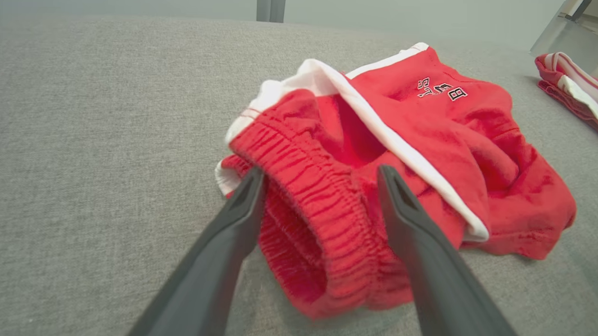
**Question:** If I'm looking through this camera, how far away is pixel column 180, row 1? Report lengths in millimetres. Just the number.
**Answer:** 579

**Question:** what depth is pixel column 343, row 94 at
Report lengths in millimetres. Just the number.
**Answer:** 150

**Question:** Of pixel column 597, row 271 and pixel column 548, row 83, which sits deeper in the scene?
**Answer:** pixel column 548, row 83

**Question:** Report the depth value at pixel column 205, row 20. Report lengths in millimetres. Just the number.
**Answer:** 343

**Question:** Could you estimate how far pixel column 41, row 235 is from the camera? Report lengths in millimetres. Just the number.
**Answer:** 134

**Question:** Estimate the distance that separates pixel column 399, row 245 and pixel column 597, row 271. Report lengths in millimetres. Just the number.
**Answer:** 215

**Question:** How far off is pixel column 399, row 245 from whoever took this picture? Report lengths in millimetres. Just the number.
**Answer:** 81

